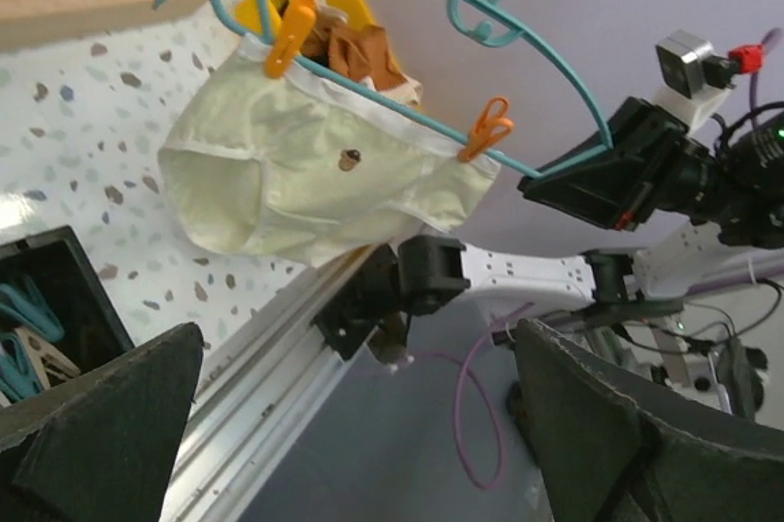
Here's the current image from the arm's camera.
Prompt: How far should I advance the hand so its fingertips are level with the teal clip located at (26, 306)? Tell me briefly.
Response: That'd be 131mm.

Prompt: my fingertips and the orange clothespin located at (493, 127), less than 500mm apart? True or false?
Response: true

